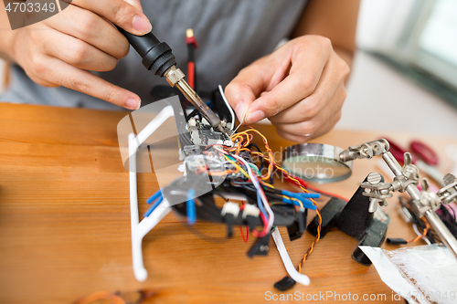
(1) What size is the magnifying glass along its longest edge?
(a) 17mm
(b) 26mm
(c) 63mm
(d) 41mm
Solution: c
